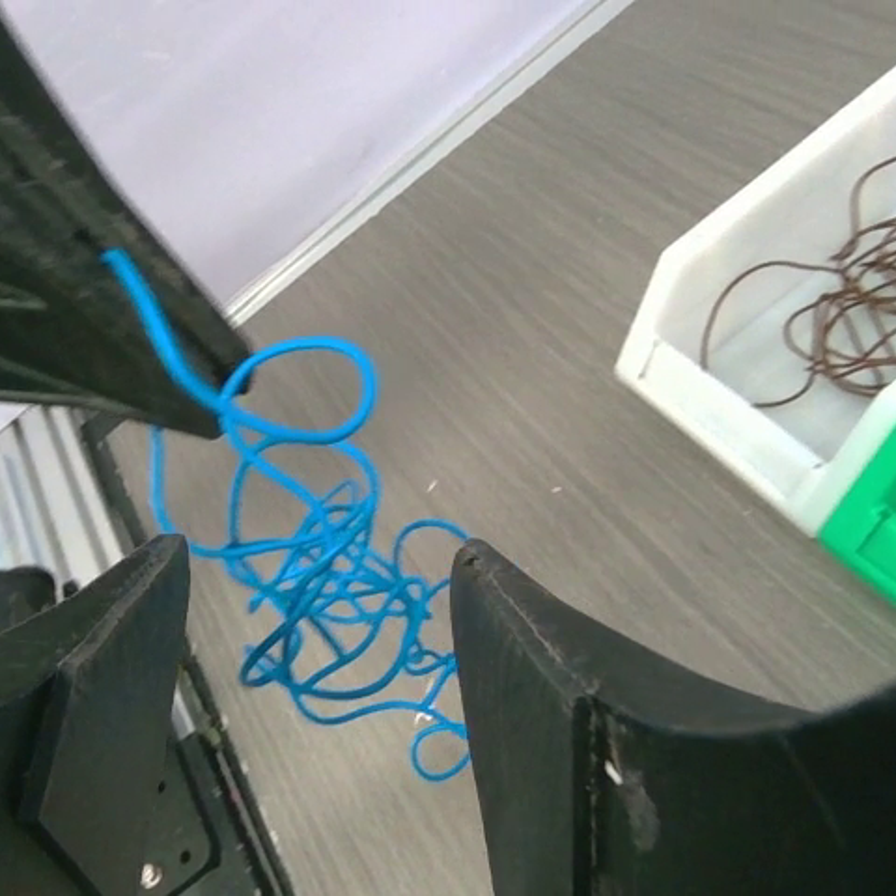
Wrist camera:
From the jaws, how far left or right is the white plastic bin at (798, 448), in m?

Right by 0.192m.

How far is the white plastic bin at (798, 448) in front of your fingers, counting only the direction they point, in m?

About 0.127m.

